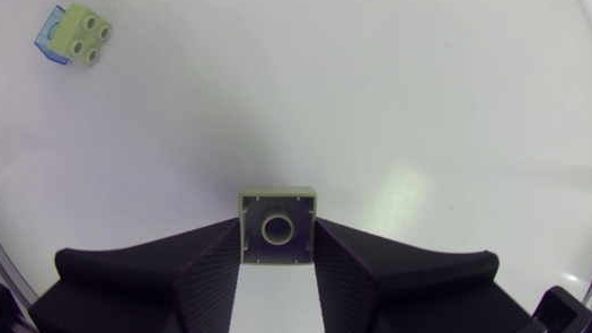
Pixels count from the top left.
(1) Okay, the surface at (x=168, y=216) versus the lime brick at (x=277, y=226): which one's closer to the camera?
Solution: The lime brick at (x=277, y=226).
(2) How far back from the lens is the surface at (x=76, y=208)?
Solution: 12.1 cm.
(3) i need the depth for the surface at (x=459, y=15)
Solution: 14.0 cm.
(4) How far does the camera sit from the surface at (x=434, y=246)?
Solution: 14.6 cm.
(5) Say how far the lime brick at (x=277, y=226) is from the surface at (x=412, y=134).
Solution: 9.5 cm.
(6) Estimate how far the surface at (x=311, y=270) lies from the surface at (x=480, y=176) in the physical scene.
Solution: 13.2 cm.
